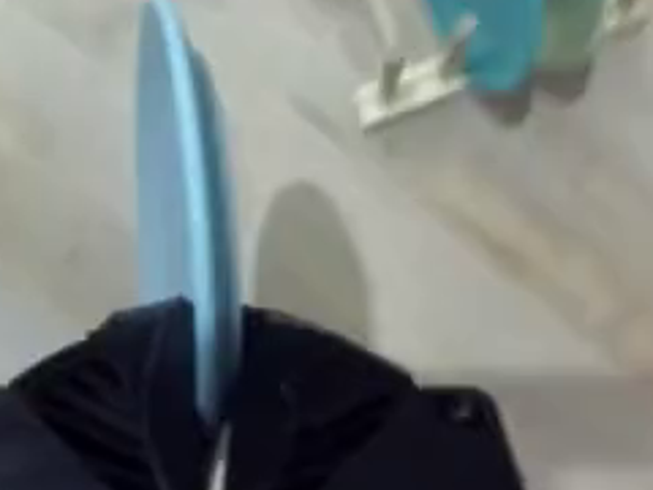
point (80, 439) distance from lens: 14.0 cm
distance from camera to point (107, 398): 14.9 cm
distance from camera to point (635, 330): 42.8 cm
